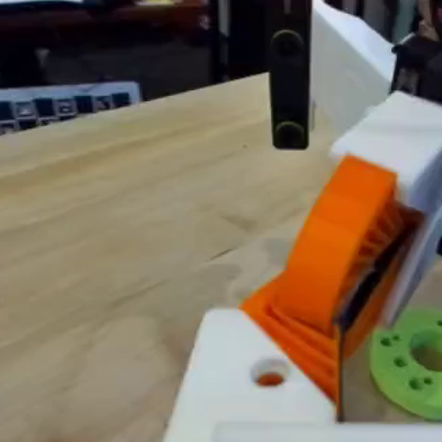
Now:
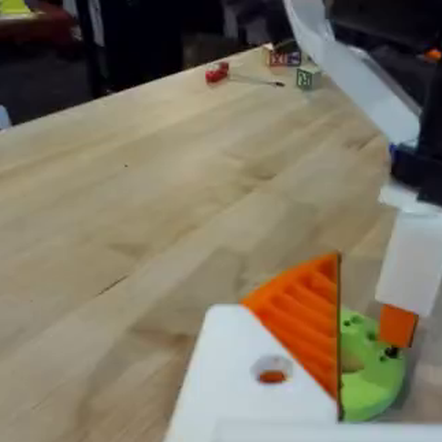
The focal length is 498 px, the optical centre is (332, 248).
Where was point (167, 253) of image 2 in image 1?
[274, 232]
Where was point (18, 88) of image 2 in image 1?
[150, 68]
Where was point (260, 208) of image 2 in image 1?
hidden
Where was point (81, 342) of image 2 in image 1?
[192, 300]
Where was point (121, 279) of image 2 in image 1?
[231, 249]
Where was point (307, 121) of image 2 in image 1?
hidden
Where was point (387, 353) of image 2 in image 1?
out of view
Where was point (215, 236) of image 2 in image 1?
hidden
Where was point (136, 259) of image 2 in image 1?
[246, 232]
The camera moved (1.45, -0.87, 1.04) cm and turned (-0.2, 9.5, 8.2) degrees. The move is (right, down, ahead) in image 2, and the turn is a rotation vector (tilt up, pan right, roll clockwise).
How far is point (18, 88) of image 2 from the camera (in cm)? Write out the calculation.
In image 1: (150, 68)
Lens distortion: small
With the camera's turn undone = (150, 68) rotated by (0.2, -9.5, -8.2) degrees = (22, 87)
Shift in x = 22 - 18 = 4 px, too small to triangulate
Depth ≈ 287.8 cm
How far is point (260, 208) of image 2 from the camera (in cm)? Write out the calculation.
In image 1: hidden, so can't triangulate
Depth ≈ 52.2 cm
